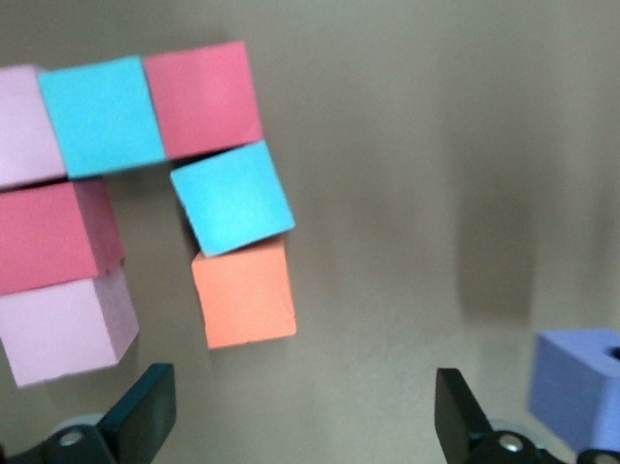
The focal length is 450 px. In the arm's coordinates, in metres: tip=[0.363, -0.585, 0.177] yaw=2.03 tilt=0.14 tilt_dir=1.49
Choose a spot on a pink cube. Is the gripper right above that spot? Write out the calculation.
Pink cube: at (74, 327)
Going straight down, the gripper lands at: (291, 265)
Error right in the image ≈ -0.137 m
Error up in the image ≈ -0.018 m
Image right, in the arm's axes = (cos(yaw), sin(yaw)) = (cos(2.03), sin(2.03)) = (-0.443, 0.896)
Image up, in the arm's axes = (-sin(yaw), cos(yaw)) = (-0.896, -0.443)
Move = error right * image right + error up * image up = -0.137 * (-0.443, 0.896) + (-0.018) * (-0.896, -0.443) = (0.077, -0.115) m
New position = tip + move = (0.363, -0.585) + (0.077, -0.115) = (0.440, -0.700) m
Distance to move = sqrt(0.077^2 + (-0.115)^2) = 0.138 m
Lined up (within 0.02 m)? 0.138 >= 0.02, so no
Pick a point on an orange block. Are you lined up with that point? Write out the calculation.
Orange block: at (243, 286)
Going straight down, the gripper lands at: (291, 265)
Error right in the image ≈ -0.033 m
Error up in the image ≈ 0.004 m
Image right, in the arm's axes = (cos(yaw), sin(yaw)) = (cos(2.03), sin(2.03)) = (-0.443, 0.896)
Image up, in the arm's axes = (-sin(yaw), cos(yaw)) = (-0.896, -0.443)
Move = error right * image right + error up * image up = -0.033 * (-0.443, 0.896) + 0.004 * (-0.896, -0.443) = (0.011, -0.031) m
New position = tip + move = (0.363, -0.585) + (0.011, -0.031) = (0.374, -0.616) m
Distance to move = sqrt(0.011^2 + (-0.031)^2) = 0.033 m
Lined up (within 0.02 m)? 0.033 >= 0.02, so no
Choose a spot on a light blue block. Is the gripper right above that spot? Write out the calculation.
Light blue block: at (97, 103)
Going straight down, the gripper lands at: (291, 265)
Error right in the image ≈ -0.110 m
Error up in the image ≈ 0.118 m
Image right, in the arm's axes = (cos(yaw), sin(yaw)) = (cos(2.03), sin(2.03)) = (-0.443, 0.896)
Image up, in the arm's axes = (-sin(yaw), cos(yaw)) = (-0.896, -0.443)
Move = error right * image right + error up * image up = -0.110 * (-0.443, 0.896) + 0.118 * (-0.896, -0.443) = (-0.057, -0.151) m
New position = tip + move = (0.363, -0.585) + (-0.057, -0.151) = (0.306, -0.736) m
Distance to move = sqrt((-0.057)^2 + (-0.151)^2) = 0.161 m
Lined up (within 0.02 m)? 0.161 >= 0.02, so no
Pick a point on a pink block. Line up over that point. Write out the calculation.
Pink block: at (201, 87)
Going straight down, the gripper lands at: (291, 265)
Error right in the image ≈ -0.051 m
Error up in the image ≈ 0.127 m
Image right, in the arm's axes = (cos(yaw), sin(yaw)) = (cos(2.03), sin(2.03)) = (-0.443, 0.896)
Image up, in the arm's axes = (-sin(yaw), cos(yaw)) = (-0.896, -0.443)
Move = error right * image right + error up * image up = -0.051 * (-0.443, 0.896) + 0.127 * (-0.896, -0.443) = (-0.091, -0.102) m
New position = tip + move = (0.363, -0.585) + (-0.091, -0.102) = (0.272, -0.687) m
Distance to move = sqrt((-0.091)^2 + (-0.102)^2) = 0.137 m
Lined up before the move (within 0.02 m)? 0.137 >= 0.02, so no
